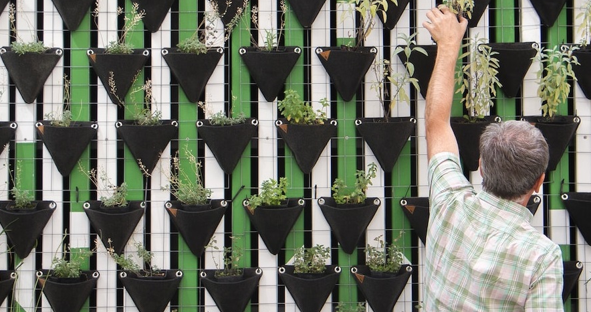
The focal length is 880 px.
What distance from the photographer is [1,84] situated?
430cm

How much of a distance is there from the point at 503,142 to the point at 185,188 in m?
1.72

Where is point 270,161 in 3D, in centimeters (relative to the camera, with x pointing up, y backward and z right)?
(-3, -431, -12)

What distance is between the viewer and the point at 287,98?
4.22 meters

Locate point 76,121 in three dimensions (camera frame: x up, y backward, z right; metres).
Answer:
(0.17, -4.28, -1.05)

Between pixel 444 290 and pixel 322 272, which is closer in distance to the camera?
pixel 444 290

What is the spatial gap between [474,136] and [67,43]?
6.62 feet

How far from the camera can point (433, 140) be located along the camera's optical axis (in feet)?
11.4

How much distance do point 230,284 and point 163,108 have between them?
916mm

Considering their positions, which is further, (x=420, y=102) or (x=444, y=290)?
(x=420, y=102)

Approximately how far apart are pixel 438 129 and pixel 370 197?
903 millimetres

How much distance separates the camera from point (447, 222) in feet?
10.2

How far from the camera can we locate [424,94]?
4.30 meters

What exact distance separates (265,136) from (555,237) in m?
1.51

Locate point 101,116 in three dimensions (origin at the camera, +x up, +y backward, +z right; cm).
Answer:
(19, -431, -94)

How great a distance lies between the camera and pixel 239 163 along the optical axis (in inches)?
170

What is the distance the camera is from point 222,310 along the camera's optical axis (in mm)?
4161

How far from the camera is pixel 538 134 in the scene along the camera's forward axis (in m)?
3.03

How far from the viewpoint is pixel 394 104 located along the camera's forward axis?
430 cm

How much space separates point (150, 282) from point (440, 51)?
5.61 ft

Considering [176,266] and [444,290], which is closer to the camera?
[444,290]
